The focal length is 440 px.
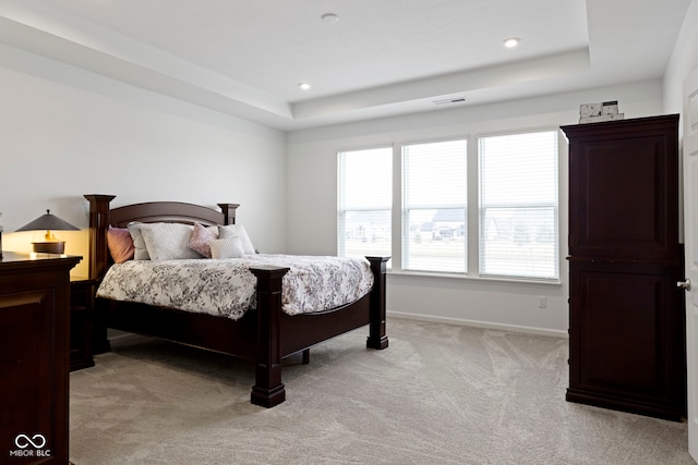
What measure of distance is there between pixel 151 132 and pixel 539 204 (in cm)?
437

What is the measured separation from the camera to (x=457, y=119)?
5391 mm

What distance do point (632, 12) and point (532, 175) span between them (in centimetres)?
215

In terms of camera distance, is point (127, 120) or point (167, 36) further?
point (127, 120)

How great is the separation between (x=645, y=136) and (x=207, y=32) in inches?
134

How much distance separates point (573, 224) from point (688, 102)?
951 mm

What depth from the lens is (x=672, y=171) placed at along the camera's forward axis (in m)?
2.69

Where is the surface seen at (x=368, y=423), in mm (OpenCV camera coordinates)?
(114, 1136, 2604)

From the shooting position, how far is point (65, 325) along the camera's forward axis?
6.11 feet

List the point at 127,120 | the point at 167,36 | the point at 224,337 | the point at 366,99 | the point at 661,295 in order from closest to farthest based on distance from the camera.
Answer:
the point at 661,295 → the point at 224,337 → the point at 167,36 → the point at 127,120 → the point at 366,99

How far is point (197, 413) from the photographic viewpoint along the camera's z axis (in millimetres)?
2736

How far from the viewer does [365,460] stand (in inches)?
86.2

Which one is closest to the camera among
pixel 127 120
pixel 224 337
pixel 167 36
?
pixel 224 337

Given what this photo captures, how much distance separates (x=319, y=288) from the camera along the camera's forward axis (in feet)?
11.2

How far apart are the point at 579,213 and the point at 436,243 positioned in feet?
8.75

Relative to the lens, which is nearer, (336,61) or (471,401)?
(471,401)

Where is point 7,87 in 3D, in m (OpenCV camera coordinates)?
(-2.86, -1.21, 3.65)

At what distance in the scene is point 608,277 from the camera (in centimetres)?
285

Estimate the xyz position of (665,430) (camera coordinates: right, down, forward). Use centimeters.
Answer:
(182, 114, 251)

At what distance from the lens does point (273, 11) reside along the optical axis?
3398mm

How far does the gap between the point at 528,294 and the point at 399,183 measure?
2.09 metres

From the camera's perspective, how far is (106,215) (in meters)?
4.15
